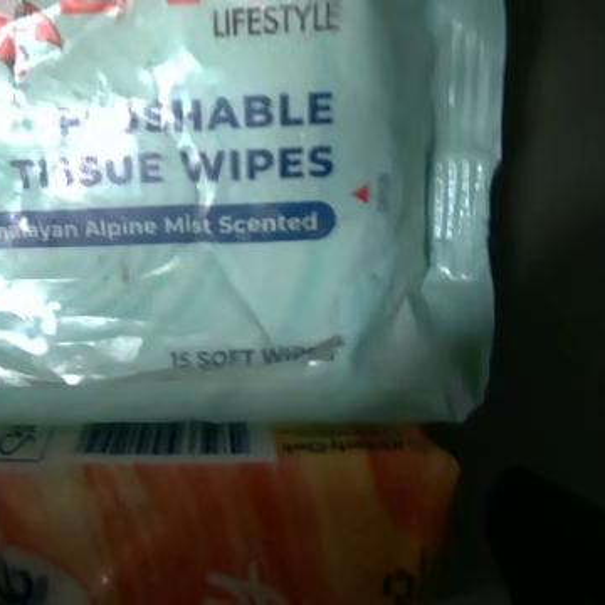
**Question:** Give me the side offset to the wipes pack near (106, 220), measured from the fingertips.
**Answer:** Left by 14 millimeters

